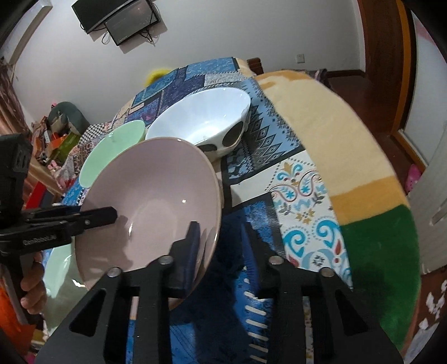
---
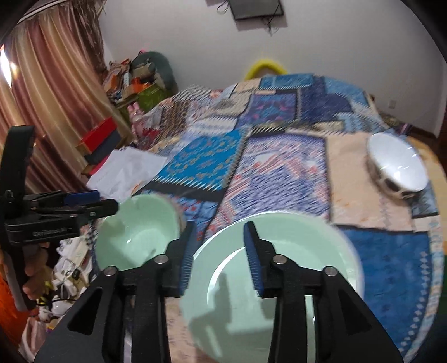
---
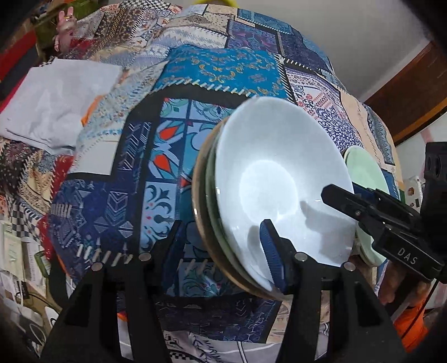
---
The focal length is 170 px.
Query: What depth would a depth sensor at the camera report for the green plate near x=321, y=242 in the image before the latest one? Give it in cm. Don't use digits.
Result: sixteen centimetres
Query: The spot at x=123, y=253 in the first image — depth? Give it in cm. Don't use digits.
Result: fifteen centimetres
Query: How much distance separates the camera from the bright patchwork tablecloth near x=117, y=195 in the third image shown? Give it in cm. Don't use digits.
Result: thirteen centimetres
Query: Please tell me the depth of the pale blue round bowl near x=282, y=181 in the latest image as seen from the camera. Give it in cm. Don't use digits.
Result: sixteen centimetres
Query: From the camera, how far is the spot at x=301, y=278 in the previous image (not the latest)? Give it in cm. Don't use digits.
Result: six centimetres
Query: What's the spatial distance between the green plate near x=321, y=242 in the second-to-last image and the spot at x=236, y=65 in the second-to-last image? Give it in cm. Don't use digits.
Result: one hundred fifty-four centimetres
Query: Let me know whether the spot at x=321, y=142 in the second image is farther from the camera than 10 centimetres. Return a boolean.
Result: true
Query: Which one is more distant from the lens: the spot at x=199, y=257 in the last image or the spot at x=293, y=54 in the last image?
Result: the spot at x=293, y=54 in the last image
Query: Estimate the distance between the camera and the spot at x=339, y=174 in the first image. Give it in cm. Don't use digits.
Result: twelve centimetres
